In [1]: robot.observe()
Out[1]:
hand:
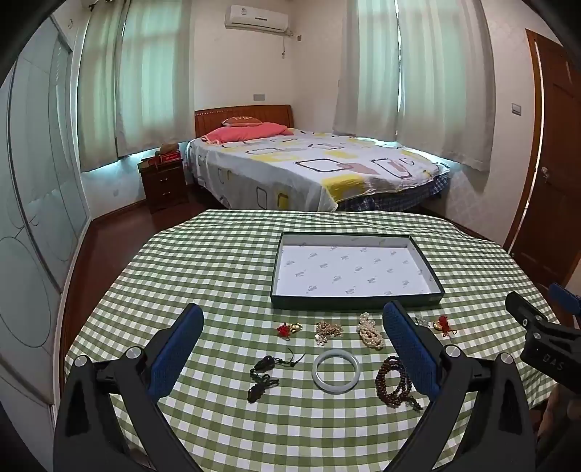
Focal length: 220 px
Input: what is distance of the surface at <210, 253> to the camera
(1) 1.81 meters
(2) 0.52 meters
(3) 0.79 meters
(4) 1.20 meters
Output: 2
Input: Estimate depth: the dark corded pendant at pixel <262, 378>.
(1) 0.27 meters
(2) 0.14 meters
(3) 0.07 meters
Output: 1
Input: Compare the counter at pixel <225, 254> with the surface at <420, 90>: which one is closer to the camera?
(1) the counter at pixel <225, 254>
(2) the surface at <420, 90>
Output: 1
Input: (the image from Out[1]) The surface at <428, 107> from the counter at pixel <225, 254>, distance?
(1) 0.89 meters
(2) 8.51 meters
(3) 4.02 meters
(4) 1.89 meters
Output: 4
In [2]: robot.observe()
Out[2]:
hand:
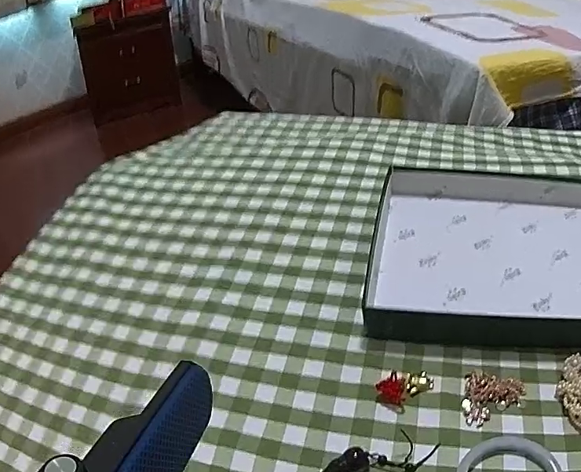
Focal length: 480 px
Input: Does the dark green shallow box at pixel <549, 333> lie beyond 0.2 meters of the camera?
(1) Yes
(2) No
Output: 1
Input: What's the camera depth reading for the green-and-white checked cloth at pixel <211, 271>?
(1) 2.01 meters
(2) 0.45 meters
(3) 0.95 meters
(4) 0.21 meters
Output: 2
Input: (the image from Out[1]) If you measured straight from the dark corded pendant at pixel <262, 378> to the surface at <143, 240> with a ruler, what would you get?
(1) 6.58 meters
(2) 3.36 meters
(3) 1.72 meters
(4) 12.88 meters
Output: 3
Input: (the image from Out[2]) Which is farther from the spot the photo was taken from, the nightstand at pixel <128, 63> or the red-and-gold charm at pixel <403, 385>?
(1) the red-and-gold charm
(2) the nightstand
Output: 2
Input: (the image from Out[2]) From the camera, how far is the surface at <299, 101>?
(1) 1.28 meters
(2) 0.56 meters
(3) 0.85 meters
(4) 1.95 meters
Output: 1
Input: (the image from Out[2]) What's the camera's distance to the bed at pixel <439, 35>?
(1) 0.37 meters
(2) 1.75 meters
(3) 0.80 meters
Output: 3
